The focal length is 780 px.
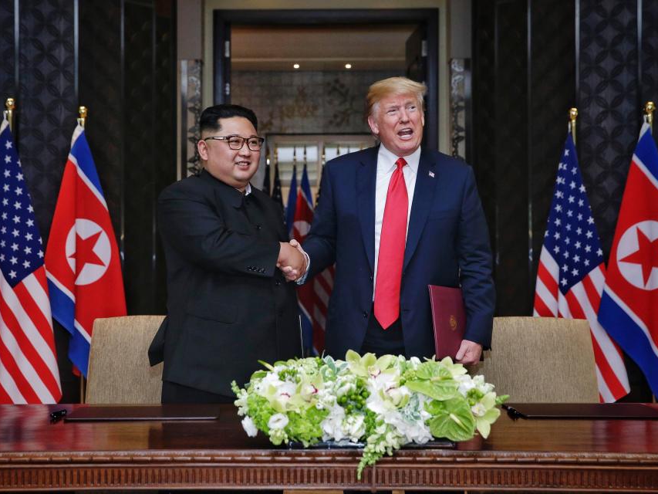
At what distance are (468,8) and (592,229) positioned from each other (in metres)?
2.19

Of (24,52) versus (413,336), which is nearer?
(413,336)

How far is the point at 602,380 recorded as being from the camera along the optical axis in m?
3.50

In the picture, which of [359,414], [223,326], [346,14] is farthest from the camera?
[346,14]

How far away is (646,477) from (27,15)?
11.4 feet

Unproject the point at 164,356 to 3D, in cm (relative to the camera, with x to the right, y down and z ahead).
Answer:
(-44, 29, 207)

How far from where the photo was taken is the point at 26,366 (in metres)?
3.40

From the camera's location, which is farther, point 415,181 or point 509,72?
point 509,72

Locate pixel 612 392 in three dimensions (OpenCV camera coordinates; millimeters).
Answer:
(1260, 647, 3486)

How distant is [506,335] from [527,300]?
191 cm

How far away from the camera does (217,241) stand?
2.05 m

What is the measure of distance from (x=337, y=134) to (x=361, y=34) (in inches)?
63.9

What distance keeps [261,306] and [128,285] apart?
2228 mm

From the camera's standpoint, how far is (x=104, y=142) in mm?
3977

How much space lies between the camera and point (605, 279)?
3.56 m

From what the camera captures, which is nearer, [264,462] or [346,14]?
[264,462]

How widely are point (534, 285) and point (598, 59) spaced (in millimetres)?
1151

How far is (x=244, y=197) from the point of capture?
2.25 metres

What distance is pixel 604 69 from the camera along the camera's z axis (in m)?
3.72

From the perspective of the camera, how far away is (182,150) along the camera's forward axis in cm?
535

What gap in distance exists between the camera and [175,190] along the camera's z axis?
2.17 metres

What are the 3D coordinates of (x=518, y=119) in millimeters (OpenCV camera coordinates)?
(1022, -687, 4209)

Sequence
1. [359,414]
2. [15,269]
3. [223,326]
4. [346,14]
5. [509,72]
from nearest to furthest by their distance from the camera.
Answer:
1. [359,414]
2. [223,326]
3. [15,269]
4. [509,72]
5. [346,14]
